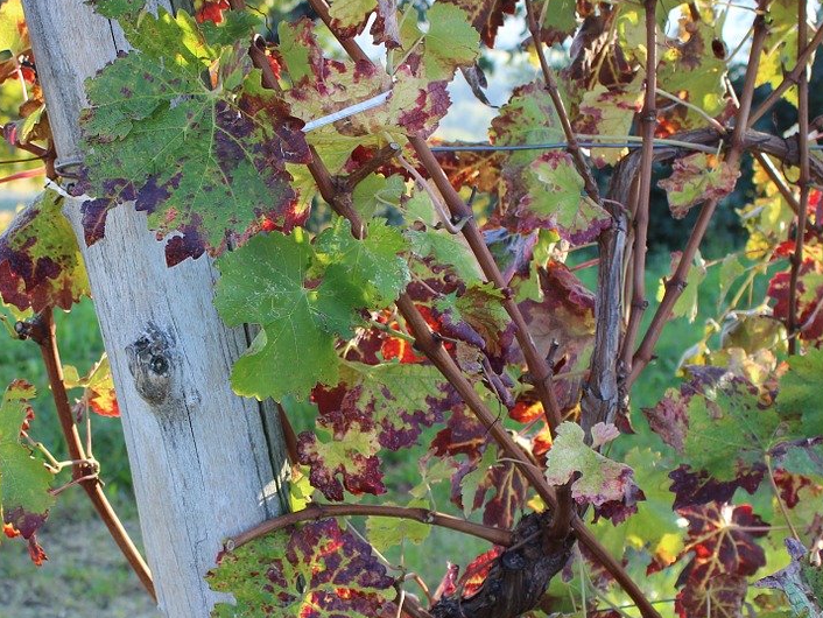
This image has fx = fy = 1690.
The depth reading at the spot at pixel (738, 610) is 1447 mm.
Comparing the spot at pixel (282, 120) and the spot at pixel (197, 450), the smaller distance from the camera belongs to the spot at pixel (282, 120).
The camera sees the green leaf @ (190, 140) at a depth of 964 mm.
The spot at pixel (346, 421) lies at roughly 1130 mm from the camera.
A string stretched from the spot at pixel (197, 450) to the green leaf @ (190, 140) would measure 270 mm.
